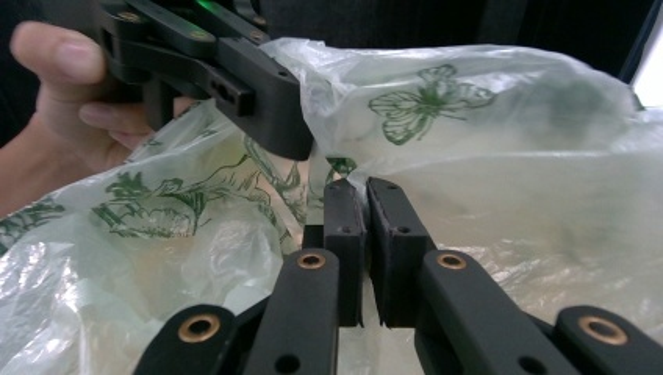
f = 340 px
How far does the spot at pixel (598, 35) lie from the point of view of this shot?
Roughly 117 cm.
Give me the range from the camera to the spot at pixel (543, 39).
Roughly 129 cm.
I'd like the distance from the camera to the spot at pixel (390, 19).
Roughly 120 cm.
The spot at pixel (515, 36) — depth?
Roughly 134 cm.
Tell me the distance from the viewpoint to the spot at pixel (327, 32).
Roughly 114 cm.
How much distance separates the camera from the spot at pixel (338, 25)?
Roughly 114 cm.
